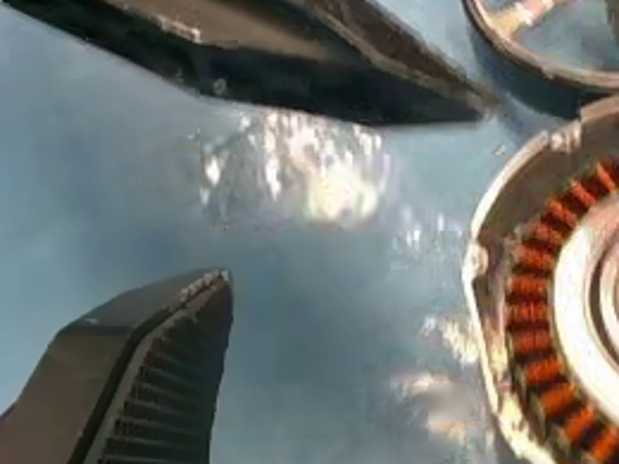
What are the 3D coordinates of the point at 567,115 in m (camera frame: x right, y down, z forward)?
(0.062, -0.028, 0.219)

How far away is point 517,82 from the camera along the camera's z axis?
230 millimetres

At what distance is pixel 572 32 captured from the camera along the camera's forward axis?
0.779 ft

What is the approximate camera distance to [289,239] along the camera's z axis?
0.742ft

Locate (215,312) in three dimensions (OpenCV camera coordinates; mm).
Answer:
(-9, 8, 101)

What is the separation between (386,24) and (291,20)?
0.49 inches

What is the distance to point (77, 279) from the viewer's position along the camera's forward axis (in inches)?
9.22

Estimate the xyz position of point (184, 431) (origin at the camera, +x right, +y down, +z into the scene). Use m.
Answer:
(-0.011, 0.018, 0.088)

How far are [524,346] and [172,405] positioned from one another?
97mm

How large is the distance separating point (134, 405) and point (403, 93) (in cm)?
5.8

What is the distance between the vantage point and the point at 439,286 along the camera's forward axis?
211mm

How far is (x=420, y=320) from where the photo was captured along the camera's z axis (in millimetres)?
207

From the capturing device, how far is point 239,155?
24.2 centimetres

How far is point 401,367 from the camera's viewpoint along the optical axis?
0.665 feet

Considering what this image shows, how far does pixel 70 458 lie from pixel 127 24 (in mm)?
76

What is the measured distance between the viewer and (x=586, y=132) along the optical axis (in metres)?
0.19

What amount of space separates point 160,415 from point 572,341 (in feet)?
0.34

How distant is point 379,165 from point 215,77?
0.11 m
